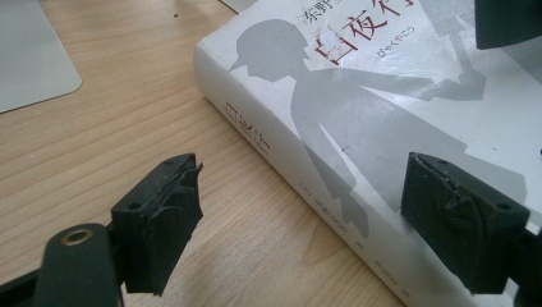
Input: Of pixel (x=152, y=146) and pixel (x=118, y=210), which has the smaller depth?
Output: Pixel (x=118, y=210)
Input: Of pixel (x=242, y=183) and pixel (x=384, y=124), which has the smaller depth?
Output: Pixel (x=384, y=124)
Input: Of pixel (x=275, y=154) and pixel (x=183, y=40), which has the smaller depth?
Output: Pixel (x=275, y=154)
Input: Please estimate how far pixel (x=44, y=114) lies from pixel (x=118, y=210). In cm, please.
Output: Roughly 14.6 cm
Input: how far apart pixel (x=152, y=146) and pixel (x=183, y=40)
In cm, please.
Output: Roughly 10.7 cm
